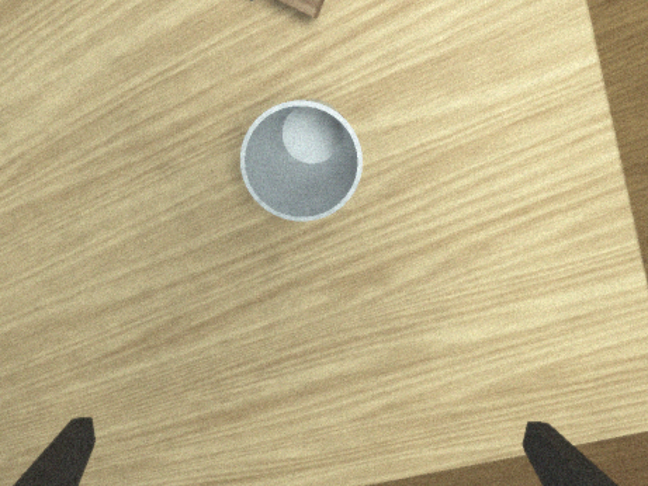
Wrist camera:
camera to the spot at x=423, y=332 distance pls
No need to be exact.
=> About 0.46 metres.
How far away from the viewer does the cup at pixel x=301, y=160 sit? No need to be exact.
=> About 0.39 metres.
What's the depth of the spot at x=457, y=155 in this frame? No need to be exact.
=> About 0.39 metres.
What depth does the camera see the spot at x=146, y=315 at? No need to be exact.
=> About 0.47 metres.
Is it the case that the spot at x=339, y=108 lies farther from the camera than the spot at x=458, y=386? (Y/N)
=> N.
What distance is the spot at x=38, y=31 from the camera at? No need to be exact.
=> About 0.36 metres.
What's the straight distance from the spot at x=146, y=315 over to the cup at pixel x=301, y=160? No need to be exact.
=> About 0.23 metres.
